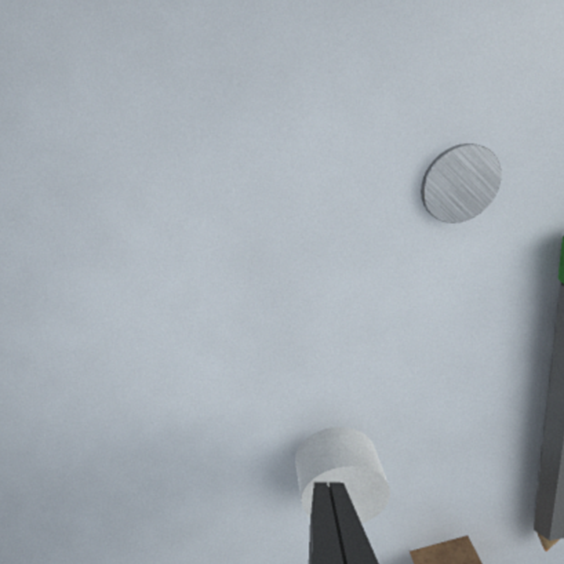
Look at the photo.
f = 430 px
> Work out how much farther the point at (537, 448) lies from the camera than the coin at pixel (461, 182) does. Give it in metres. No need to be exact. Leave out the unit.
0.04
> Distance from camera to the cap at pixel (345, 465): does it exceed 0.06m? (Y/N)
Y
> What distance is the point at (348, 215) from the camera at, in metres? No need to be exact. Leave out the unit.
0.11
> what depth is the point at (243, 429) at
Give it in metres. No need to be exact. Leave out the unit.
0.14
